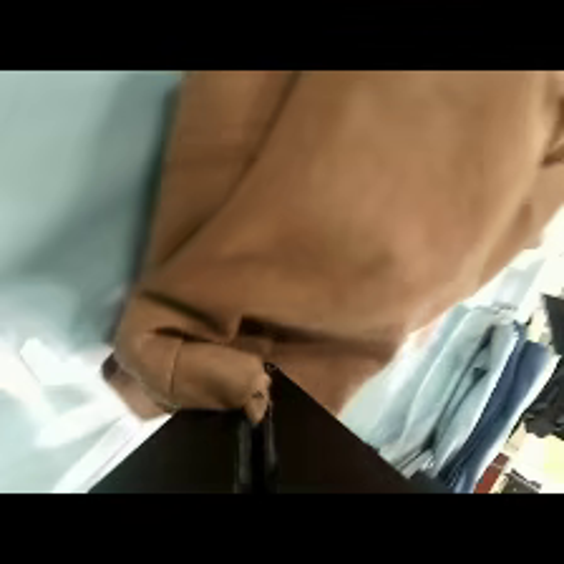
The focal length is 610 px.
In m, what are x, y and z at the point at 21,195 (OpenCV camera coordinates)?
(-0.053, -0.021, 0.133)

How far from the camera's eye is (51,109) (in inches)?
5.06

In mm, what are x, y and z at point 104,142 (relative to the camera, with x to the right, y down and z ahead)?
(-37, -35, 143)

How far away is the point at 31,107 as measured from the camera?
0.125m

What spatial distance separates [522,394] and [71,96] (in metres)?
0.699

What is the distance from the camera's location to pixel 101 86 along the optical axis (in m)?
0.136

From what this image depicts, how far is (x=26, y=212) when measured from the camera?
0.136m

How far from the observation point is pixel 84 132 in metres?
0.137

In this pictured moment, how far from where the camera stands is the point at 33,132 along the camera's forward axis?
0.420 ft

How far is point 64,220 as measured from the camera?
0.144 metres

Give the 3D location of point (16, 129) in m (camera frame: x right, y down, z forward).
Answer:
(-0.051, -0.033, 0.125)

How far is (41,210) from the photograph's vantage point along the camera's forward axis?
0.138 meters

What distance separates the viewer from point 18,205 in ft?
0.437
